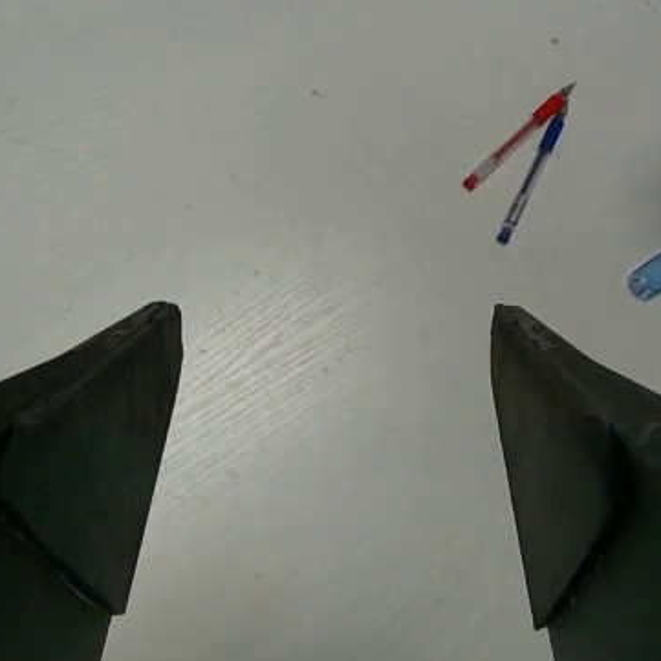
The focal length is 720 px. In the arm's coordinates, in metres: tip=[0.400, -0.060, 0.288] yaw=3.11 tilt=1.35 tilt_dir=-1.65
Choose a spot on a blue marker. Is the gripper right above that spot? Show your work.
Blue marker: pixel (557, 121)
Going straight down, the gripper lands at: (245, 488)
Offset right in the image ~ 0.212 m
Offset up in the image ~ 0.266 m
Image right, in the arm's axes = (cos(yaw), sin(yaw)) = (cos(3.11), sin(3.11)) = (-1.000, 0.032)
Image up, in the arm's axes = (-sin(yaw), cos(yaw)) = (-0.032, -1.000)
Move = offset right * image right + offset up * image up = 0.212 * (-1.000, 0.032) + 0.266 * (-0.032, -1.000) = (-0.221, -0.259) m
New position = tip + move = (0.400, -0.060) + (-0.221, -0.259) = (0.179, -0.319) m
Length of the move = sqrt((-0.221)**2 + (-0.259)**2) = 0.340 m
Lined up (within 0.02 m)? 0.340 >= 0.02, so no
